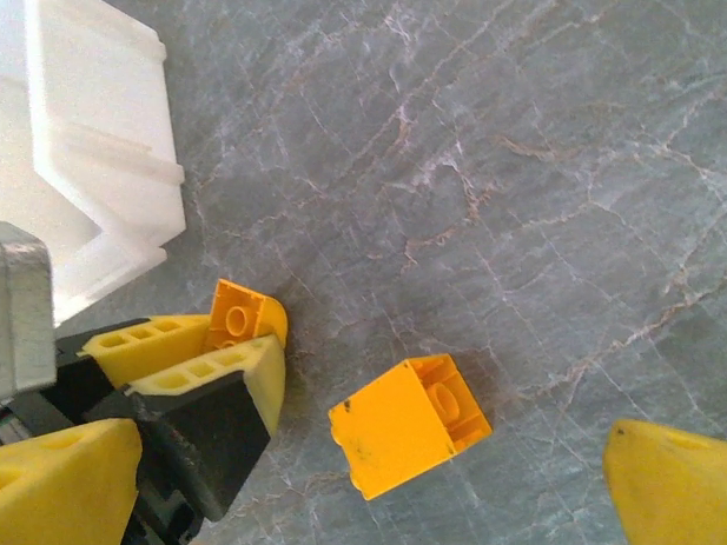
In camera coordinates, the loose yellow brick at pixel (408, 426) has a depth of 5.6 inches.
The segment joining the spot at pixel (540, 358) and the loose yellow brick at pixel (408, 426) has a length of 2.0 inches.
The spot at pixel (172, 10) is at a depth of 11.9 inches.
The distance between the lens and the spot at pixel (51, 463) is 2.9 inches.
